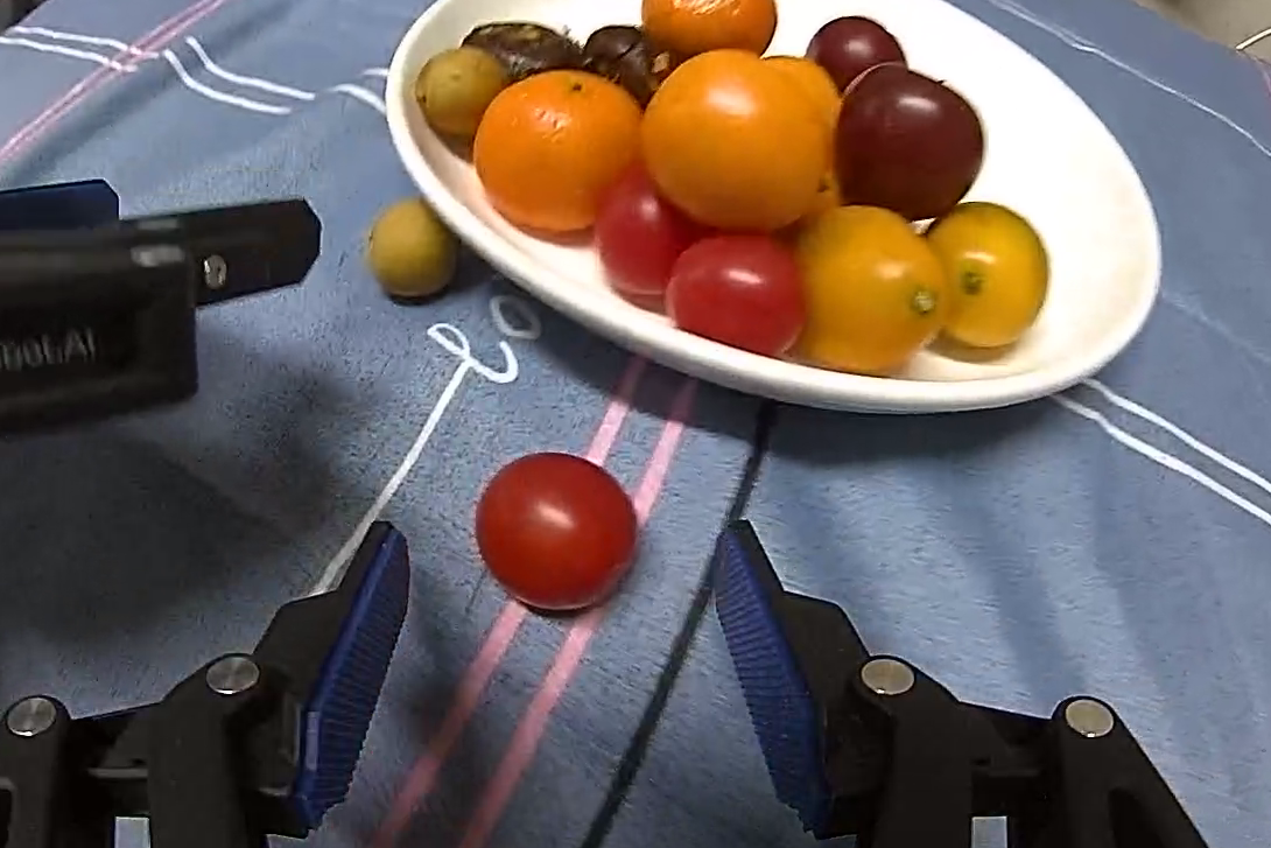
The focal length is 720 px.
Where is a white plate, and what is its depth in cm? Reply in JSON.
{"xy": [1055, 163], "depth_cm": 21.1}
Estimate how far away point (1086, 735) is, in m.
0.06
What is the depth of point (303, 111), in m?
0.24
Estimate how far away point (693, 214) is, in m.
0.14
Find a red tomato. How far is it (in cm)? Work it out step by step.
Position in the image: (556, 527)
Edge pixels: (498, 472), (613, 587)
Size in the image = sqrt((613 - 498)**2 + (587 - 472)**2) = 163 px
True size ~ 3.0 cm
Distance = focal length * true size / size in the image = 720 * 3.0 / 163 = 13.3 cm
